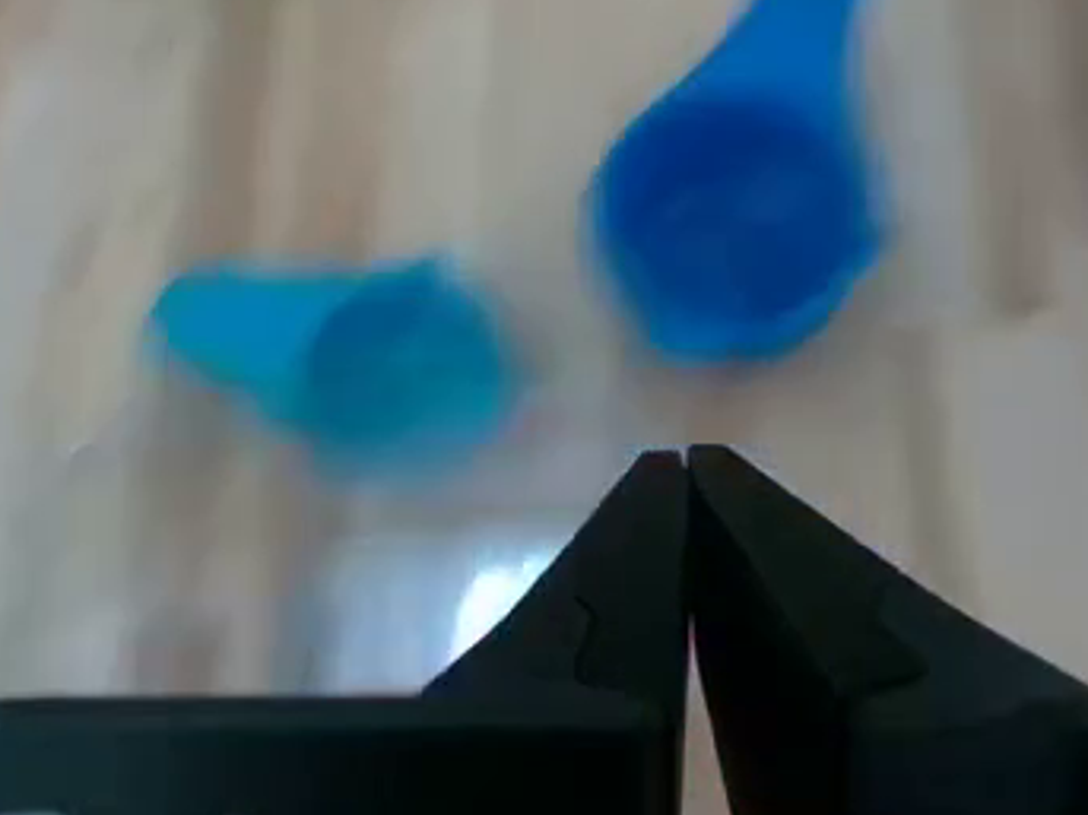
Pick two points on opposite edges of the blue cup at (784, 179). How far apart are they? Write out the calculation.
Physical span ≈ 7.7 cm
Opposite edges: (679, 83), (873, 261)
Span in pixels = √((873 − 679)² + (261 − 83)²) = 263 px
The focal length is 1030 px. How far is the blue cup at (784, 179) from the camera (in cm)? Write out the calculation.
Depth = focal length × physical span ÷ span in pixels = 1030 × 7.7 ÷ 263 = 30.2 cm
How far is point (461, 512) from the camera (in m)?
0.333
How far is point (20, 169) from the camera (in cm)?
41.8
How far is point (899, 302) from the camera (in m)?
0.325
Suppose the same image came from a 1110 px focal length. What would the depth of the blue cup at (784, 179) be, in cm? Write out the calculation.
Depth = focal length × physical span ÷ span in pixels = 1110 × 7.7 ÷ 263 = 32.5 cm
